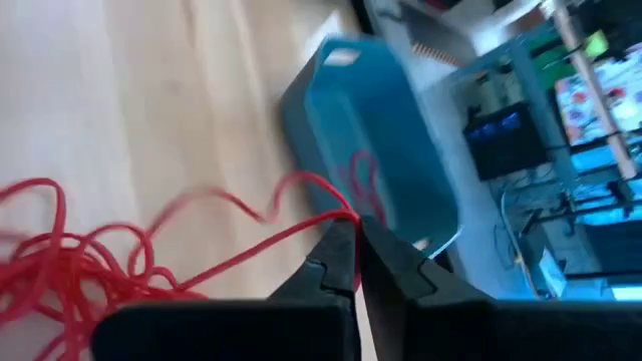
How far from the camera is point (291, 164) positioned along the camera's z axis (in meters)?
0.235

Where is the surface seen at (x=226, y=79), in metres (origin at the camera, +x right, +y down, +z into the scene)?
(-0.063, -0.067, 0.219)

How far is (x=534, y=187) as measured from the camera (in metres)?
2.571

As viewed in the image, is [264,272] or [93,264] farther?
[264,272]

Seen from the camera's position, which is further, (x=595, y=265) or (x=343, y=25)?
(x=595, y=265)

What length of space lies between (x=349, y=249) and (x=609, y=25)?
3106 mm

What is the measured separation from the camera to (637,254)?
297.6cm

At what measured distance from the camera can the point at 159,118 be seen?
0.182 m

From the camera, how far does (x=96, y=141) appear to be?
0.159 metres

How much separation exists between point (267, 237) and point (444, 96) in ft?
8.743

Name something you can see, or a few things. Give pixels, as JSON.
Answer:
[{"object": "red band", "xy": [251, 236]}]

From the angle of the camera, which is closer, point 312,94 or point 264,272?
point 264,272

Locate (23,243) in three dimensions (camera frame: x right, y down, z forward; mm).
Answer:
(-121, 26, 132)

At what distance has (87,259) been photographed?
14.2cm

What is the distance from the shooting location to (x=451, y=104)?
8.553ft

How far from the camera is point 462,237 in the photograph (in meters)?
2.083

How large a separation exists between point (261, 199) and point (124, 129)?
86 mm

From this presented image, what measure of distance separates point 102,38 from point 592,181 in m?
3.062
